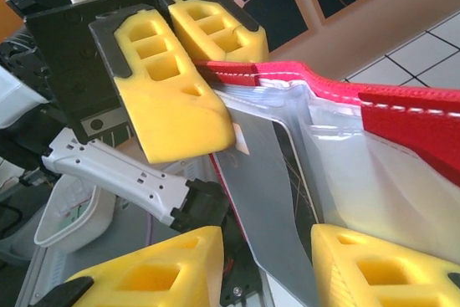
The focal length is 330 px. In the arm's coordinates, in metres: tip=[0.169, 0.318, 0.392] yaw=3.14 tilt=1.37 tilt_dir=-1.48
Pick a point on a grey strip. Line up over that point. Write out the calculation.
Grey strip: at (261, 183)
Where the gripper would land: (298, 275)
Error right in the picture ≈ 0.000 m
Error up in the picture ≈ 0.017 m
Picture right, in the arm's axes = (cos(yaw), sin(yaw)) = (cos(3.14), sin(3.14)) = (-1.000, 0.002)
Picture up, in the arm's axes = (-sin(yaw), cos(yaw)) = (-0.002, -1.000)
Move = error right × picture right + error up × picture up = 0.000 × (-1.000, 0.002) + 0.017 × (-0.002, -1.000) = (0.000, -0.017) m
New position = tip + move = (0.169, 0.318) + (0.000, -0.017) = (0.169, 0.301) m
Distance to move = √(0.000² + (-0.017)²) = 0.017 m
Lined up before the move (within 0.02 m)? 0.017 < 0.02, so yes
